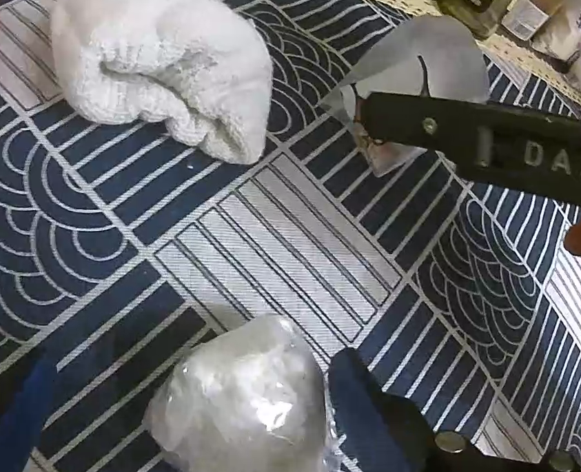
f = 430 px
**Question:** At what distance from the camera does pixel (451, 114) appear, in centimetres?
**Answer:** Approx. 13 centimetres.

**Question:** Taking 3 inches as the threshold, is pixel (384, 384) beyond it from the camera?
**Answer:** Yes.

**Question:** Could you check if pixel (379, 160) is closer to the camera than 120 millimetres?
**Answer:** No.

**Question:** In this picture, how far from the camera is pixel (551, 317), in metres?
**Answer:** Approx. 0.21 metres.

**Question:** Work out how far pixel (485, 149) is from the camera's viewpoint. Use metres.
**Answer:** Approx. 0.11 metres.

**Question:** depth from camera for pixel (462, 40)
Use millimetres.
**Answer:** Approx. 165 millimetres.

